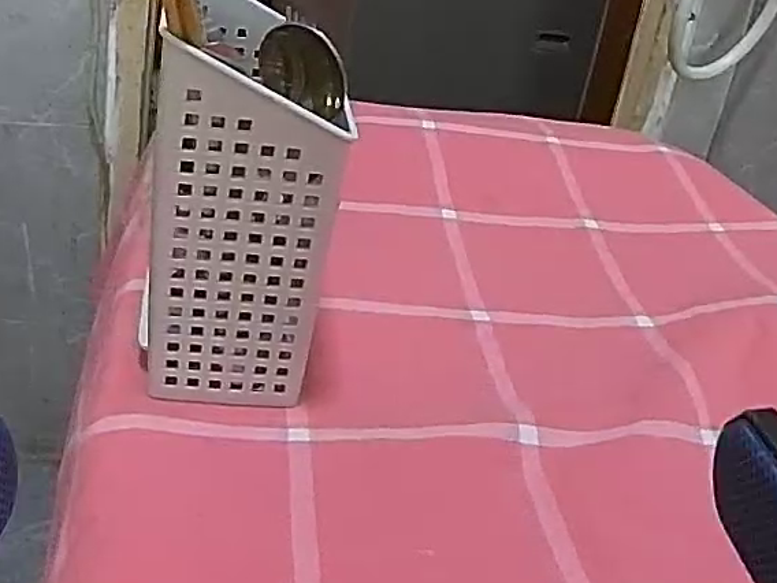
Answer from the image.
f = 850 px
Prompt: Assuming the camera doesn't move, which way should the white plastic basket at [245, 175] be pushed sideways so it sits in the horizontal centre of the image? Answer in JSON.
Response: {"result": "right"}

Prompt: Does the white plastic basket at [245, 175] measure less than 0.1 meters in width? Answer in JSON.
Response: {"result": true}

